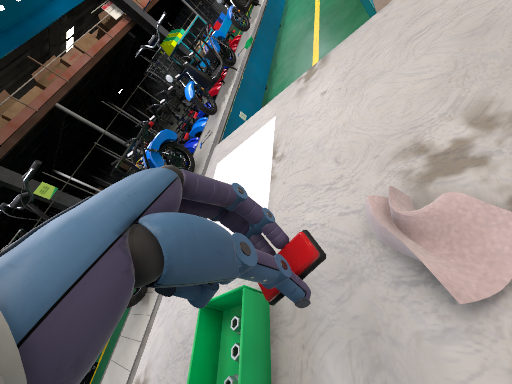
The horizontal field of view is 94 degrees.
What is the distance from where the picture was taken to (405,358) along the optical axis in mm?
198

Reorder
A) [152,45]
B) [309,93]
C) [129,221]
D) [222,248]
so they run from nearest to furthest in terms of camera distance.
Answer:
[129,221] < [222,248] < [309,93] < [152,45]

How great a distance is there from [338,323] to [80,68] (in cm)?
841.5

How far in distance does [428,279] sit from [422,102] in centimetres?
22.4

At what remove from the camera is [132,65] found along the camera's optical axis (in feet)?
41.685

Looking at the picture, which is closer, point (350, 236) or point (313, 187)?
point (350, 236)

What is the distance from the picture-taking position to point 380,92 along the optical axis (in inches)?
14.70

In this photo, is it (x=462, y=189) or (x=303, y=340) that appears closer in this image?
(x=462, y=189)

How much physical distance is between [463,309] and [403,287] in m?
0.044

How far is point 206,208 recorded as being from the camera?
0.173 m

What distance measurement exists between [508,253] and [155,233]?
9.85 inches

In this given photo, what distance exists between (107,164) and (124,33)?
50.532ft

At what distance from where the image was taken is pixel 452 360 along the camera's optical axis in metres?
0.178

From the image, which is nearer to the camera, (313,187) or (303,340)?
(303,340)

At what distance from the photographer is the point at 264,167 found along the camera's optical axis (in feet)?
1.765

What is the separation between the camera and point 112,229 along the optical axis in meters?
0.074

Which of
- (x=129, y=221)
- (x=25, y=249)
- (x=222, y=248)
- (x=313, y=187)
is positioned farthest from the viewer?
(x=313, y=187)

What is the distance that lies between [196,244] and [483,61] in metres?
0.376

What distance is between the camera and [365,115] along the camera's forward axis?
374mm

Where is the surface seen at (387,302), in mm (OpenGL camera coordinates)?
(126, -106, -228)

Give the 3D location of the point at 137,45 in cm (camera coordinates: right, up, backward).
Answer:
(-530.2, 655.5, -1061.7)

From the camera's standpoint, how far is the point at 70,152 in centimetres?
1141.9

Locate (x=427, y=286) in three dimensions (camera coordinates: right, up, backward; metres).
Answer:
(0.152, -0.084, -0.211)
